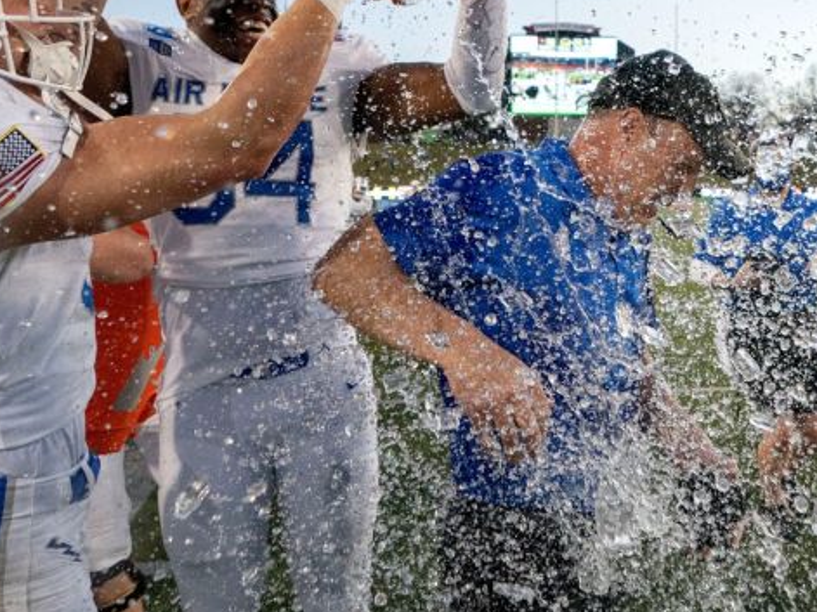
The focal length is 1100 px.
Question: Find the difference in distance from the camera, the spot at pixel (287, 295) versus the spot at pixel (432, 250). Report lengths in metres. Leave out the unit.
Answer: 0.41

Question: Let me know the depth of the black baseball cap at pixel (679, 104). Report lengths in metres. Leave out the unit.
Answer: 1.35

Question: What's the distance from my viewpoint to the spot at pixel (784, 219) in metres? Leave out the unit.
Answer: 1.91

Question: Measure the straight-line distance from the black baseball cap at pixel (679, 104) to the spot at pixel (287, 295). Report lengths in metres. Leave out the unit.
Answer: 0.70

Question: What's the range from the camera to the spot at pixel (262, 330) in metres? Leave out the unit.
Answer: 1.68

